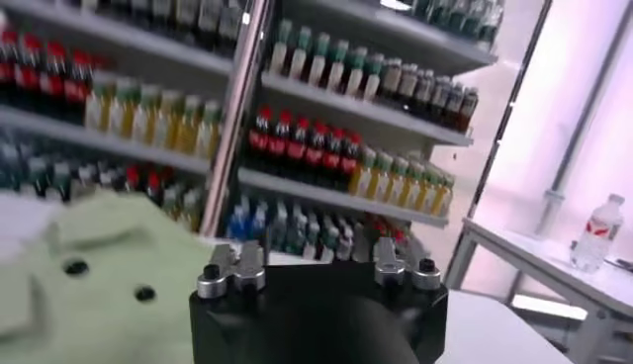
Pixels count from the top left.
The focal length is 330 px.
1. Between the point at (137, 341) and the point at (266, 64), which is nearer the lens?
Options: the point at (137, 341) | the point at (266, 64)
the point at (137, 341)
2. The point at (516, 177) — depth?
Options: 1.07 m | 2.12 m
2.12 m
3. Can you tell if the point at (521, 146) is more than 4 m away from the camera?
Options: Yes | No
No
